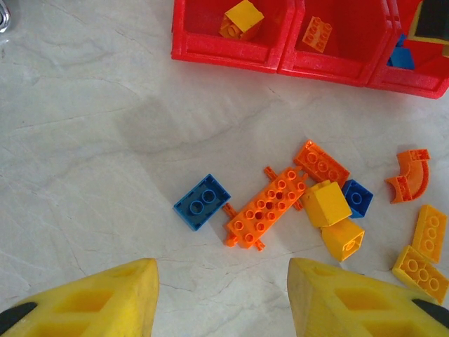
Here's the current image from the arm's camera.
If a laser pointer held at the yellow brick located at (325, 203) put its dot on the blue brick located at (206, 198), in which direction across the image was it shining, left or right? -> Left.
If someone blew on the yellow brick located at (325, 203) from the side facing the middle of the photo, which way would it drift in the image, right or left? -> Right.
